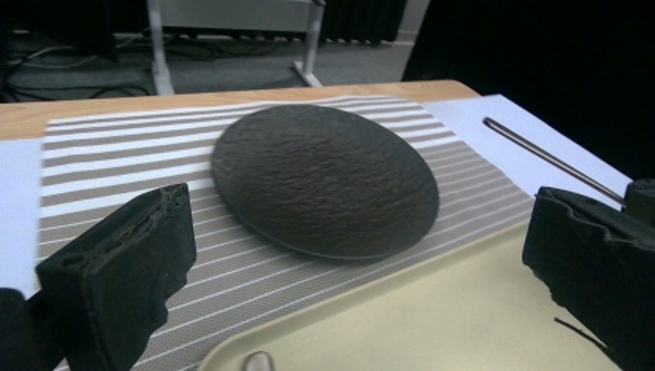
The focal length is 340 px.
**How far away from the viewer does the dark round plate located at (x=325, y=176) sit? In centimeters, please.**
31.8

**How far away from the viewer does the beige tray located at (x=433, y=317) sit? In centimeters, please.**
23.9

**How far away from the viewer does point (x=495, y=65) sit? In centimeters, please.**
113.0

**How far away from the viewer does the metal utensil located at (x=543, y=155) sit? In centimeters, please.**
46.4

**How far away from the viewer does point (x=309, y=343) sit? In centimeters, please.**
20.7

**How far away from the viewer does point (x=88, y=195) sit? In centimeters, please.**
25.8

